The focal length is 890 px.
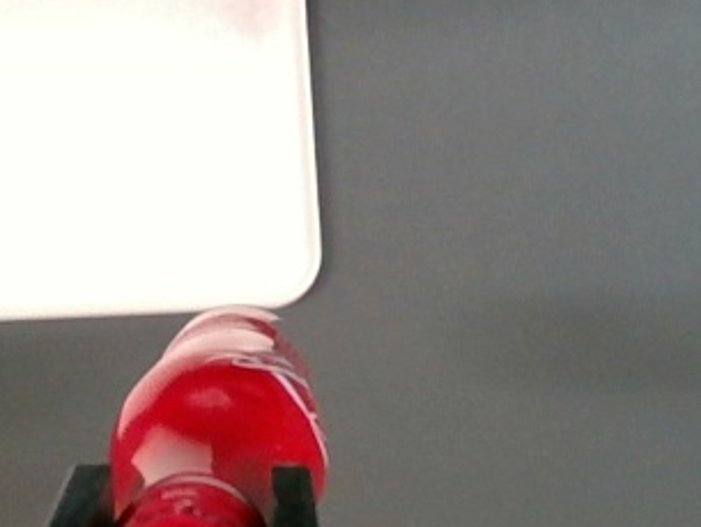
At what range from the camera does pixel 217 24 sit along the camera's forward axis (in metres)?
0.544

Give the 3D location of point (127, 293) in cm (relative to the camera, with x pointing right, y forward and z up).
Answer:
(-14.8, 57.5, -2.0)

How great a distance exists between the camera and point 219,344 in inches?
8.78

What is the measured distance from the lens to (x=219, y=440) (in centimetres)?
18.1

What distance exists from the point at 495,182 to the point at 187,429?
416 mm

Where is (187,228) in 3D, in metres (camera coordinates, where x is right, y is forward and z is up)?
(-0.106, 0.568, 0.023)

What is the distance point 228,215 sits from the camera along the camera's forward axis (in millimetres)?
567

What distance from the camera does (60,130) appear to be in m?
0.553

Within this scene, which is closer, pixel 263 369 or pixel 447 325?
pixel 263 369

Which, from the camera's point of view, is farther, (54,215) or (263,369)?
(54,215)

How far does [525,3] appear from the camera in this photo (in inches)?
21.59

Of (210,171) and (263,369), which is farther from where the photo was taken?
(210,171)

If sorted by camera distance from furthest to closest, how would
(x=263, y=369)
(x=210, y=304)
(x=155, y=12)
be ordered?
(x=210, y=304), (x=155, y=12), (x=263, y=369)

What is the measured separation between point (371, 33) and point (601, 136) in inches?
6.12

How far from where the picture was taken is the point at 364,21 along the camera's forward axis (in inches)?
21.54

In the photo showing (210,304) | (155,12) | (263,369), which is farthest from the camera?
(210,304)

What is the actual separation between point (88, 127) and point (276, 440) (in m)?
0.416

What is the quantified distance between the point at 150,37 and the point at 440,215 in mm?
215

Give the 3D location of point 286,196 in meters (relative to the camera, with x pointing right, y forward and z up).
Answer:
(-0.042, 0.566, 0.043)

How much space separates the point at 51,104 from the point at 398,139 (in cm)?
22.4

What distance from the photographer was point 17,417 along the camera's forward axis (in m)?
0.590

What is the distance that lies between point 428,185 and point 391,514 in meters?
0.223

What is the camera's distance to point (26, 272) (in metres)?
0.571
